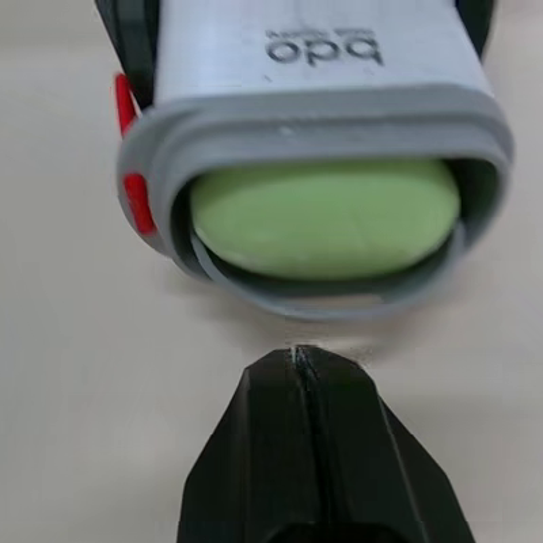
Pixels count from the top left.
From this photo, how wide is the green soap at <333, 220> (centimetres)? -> 2.1 centimetres
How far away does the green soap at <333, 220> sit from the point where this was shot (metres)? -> 0.094 metres
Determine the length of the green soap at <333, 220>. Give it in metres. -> 0.049 metres
